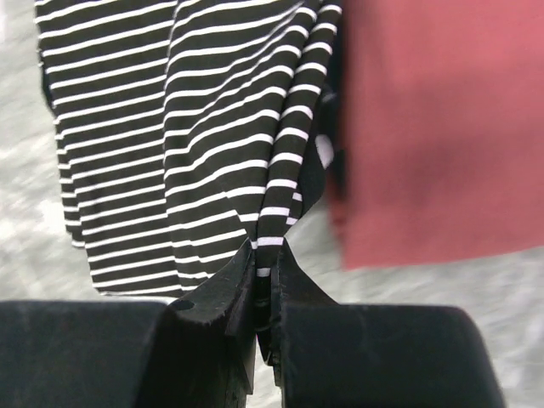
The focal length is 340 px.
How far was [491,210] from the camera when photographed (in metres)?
0.21

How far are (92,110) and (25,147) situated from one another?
2.86 inches

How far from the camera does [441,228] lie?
213 millimetres

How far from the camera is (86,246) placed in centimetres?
22.0

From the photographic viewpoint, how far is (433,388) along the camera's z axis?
0.096ft

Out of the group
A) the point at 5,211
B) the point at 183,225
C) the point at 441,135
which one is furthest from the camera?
the point at 5,211

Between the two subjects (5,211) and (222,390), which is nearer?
(222,390)

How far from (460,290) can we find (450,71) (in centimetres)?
15.9

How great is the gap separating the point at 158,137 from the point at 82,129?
5.1cm

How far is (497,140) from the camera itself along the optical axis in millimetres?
199

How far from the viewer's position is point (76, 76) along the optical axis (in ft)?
0.68

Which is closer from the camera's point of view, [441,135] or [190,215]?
[190,215]

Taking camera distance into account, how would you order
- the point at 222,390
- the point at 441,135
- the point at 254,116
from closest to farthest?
the point at 222,390 < the point at 254,116 < the point at 441,135

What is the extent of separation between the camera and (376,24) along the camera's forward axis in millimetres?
190

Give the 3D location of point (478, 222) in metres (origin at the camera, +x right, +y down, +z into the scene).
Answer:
(0.127, 0.013, 0.211)

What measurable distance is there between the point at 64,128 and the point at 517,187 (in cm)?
28.8

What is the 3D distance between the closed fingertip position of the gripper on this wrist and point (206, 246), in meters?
0.04

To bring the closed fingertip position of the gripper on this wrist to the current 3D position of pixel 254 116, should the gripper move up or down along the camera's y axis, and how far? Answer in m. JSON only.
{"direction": "up", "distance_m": 0.058}

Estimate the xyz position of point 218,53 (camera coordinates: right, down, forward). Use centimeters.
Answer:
(-3.3, -8.0, 17.9)

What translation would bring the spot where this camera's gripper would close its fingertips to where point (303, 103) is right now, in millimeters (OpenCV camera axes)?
(17, -64, 3)

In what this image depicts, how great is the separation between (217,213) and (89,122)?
115mm

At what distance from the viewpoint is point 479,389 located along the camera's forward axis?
0.095 feet

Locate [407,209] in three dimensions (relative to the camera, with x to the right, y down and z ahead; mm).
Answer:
(81, 5, 210)

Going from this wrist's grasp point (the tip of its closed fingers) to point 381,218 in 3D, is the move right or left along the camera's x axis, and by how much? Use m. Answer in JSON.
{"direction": "right", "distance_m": 0.070}

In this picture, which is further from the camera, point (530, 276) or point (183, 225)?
point (530, 276)

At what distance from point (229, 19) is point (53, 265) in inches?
8.49

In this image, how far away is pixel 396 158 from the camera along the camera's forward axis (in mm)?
203
